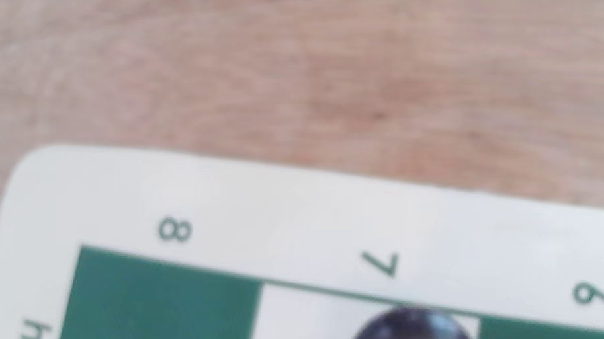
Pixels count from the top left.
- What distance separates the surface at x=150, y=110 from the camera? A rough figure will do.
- The camera is 16 centimeters from the surface at x=150, y=110.
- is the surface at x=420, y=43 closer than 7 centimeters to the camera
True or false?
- false
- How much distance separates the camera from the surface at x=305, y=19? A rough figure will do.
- 16 centimeters.
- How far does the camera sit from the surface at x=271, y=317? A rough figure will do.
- Looks like 14 centimeters.
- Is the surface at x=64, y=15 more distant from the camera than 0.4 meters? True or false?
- false
